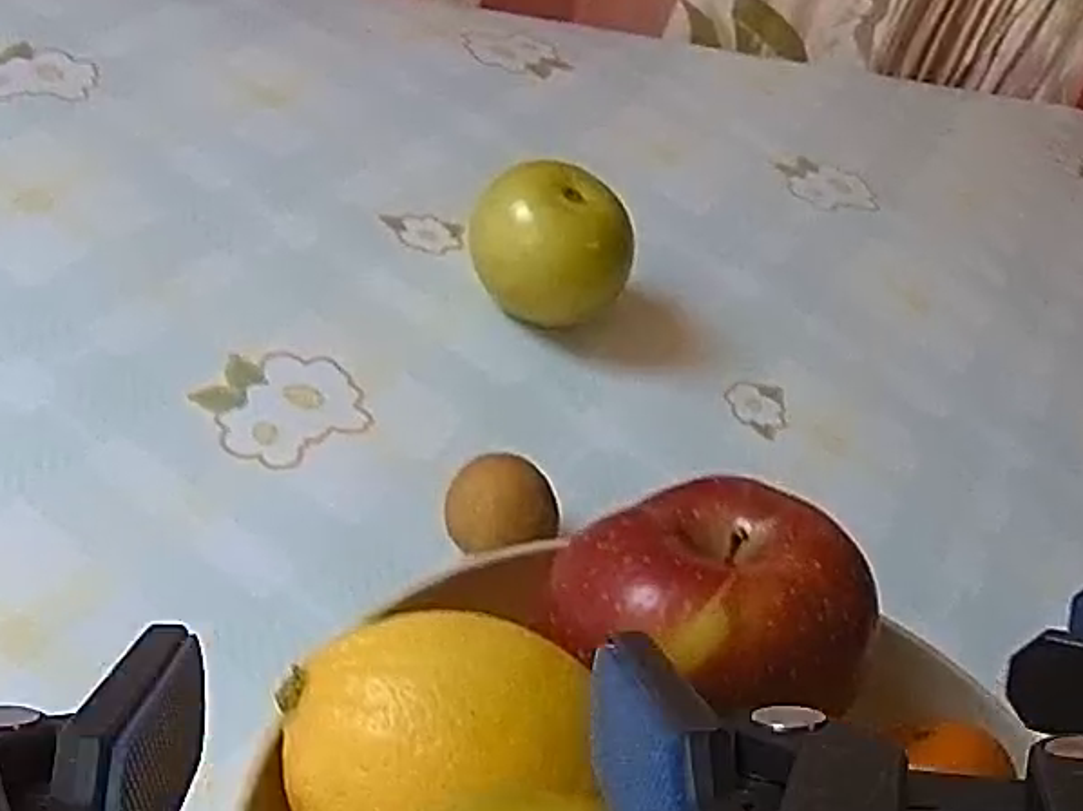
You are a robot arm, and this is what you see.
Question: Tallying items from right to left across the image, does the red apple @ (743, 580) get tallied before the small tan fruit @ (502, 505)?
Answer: yes

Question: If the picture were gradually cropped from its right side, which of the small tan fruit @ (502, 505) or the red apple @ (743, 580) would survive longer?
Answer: the small tan fruit

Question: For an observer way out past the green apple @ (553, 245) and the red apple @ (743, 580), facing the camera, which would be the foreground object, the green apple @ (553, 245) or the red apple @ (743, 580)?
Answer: the green apple

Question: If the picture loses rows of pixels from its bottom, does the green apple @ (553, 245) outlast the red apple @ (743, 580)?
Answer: yes

